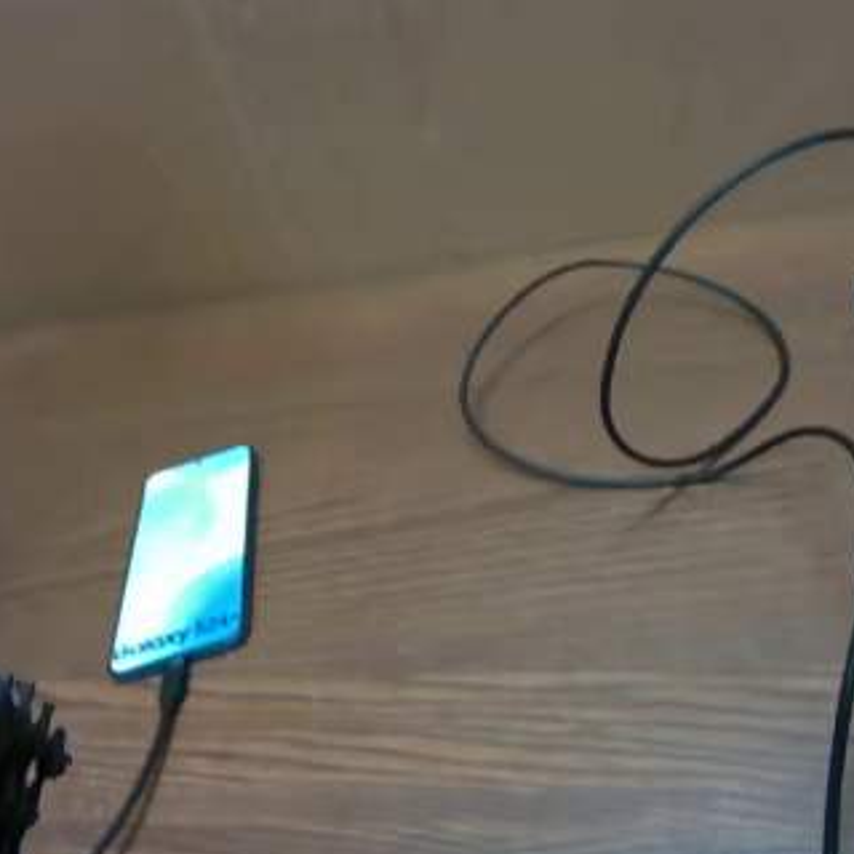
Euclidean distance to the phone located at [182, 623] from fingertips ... 0.39 m.
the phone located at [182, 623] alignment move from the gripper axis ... 0.15 m to the left, 0.22 m down.
